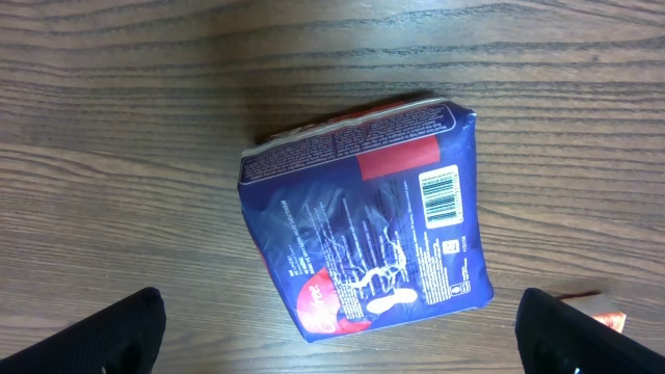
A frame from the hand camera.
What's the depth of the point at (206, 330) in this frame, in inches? 12 inches.
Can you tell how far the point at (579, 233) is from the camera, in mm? 246 millimetres.
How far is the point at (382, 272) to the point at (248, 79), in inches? 5 inches.
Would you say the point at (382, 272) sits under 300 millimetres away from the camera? Yes.
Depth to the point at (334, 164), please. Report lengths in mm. 159 millimetres.
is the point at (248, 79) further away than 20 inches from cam No.
